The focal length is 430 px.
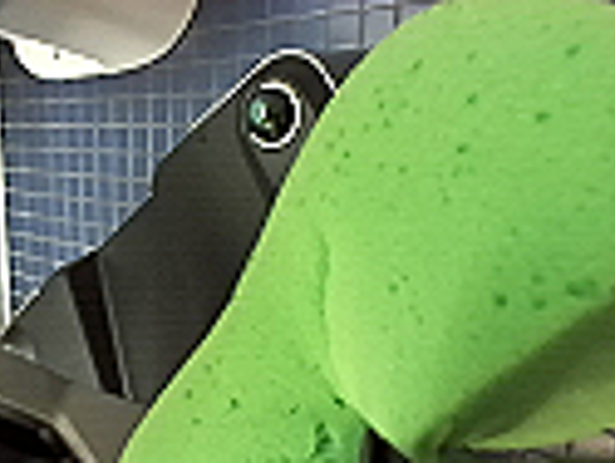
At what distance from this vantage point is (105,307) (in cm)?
53.1

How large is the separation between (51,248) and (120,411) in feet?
2.638

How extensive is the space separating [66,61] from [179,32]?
0.307 meters

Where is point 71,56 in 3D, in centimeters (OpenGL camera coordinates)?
(-47.0, 34.9, -87.3)

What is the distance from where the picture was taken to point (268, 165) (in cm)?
34.4

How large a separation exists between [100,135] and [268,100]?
0.649 metres

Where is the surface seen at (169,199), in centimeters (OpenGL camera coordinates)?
(-13.2, 3.1, -41.7)

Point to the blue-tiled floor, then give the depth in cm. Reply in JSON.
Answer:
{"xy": [71, 160], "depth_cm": 91.7}

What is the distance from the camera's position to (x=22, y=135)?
0.987 metres

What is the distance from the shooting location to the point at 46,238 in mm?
993

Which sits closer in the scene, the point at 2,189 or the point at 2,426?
the point at 2,426

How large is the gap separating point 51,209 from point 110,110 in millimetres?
294

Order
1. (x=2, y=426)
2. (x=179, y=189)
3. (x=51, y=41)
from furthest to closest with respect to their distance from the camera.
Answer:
(x=51, y=41), (x=179, y=189), (x=2, y=426)

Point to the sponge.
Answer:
[474, 233]

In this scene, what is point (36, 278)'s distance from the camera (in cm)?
103.4

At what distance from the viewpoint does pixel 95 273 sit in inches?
21.64

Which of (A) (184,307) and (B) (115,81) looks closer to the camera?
(A) (184,307)

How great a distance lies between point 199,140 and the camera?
0.394 metres

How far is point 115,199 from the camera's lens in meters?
0.866
